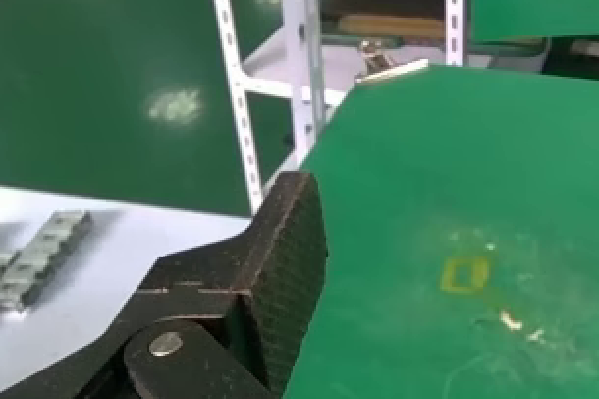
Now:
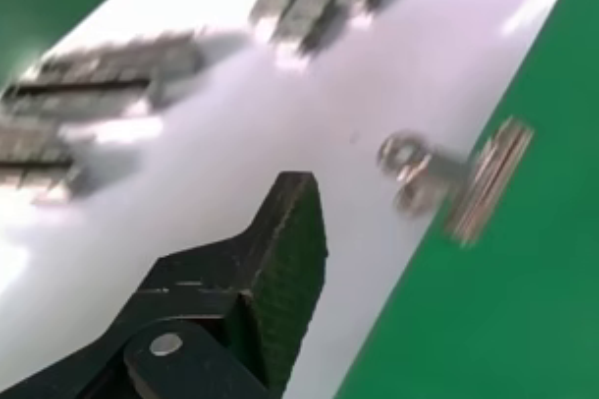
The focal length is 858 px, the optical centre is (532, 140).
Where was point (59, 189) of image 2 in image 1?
out of view
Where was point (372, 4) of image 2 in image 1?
[28, 300]
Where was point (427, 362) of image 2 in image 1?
out of view
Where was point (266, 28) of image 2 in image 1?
out of view
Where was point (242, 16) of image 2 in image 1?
out of view
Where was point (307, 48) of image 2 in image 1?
out of view
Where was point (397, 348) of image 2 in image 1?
out of view
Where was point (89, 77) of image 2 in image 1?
out of view
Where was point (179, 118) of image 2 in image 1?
out of view
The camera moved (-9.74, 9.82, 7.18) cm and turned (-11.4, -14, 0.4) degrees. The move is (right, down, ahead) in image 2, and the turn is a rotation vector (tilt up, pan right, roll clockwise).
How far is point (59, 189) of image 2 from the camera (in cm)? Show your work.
Match in image 1: out of view, so can't triangulate
Depth ≈ 58.8 cm
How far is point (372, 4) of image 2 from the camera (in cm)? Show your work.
Match in image 1: (28, 300)
Lens distortion: small
Without the rotation = (28, 300) rotated by (11.4, 14, -0.4) degrees = (285, 122)
Disparity in y = 122 - 4 = 118 px
Pixels from centre = 122 - 140 = -18 px
Depth = (focal length · move down - pixels from centre · move ahead) / disparity = (858 · 9.82 - (-18) · 7.18) / 118 = (8425.56 - (-129.24)) / 118 = 8554.8 / 118 = 72.5 cm
